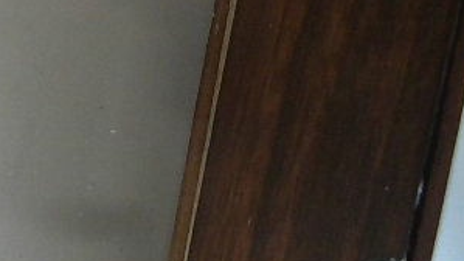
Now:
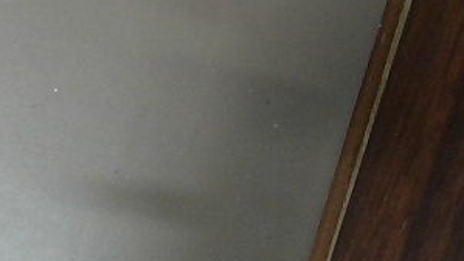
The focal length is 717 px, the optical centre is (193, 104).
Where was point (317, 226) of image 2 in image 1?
[171, 230]
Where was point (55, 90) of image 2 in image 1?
out of view
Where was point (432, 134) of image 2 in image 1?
[267, 124]
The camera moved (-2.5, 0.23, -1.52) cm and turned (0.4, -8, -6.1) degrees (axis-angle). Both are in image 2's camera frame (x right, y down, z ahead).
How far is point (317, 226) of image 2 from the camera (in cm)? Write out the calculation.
Match in image 1: (171, 230)
Lens distortion: small
Without the rotation = (171, 230) rotated by (-0.4, 8, 6.1) degrees = (258, 238)
Shift in x = 258 - 317 = -59 px
Pixels from centre = 258 - 193 = 65 px
Depth = (focal length · move right - pixels from centre · move ahead) / shift = (717 · (-2.5) - 65 · (-1.52)) / (-59) = (-1792.5 - (-98.8)) / (-59) = -1693.7 / (-59) = 28.7 cm
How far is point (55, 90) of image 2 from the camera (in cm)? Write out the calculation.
Match in image 1: out of view, so can't triangulate
Estimated depth ≈ 24.3 cm
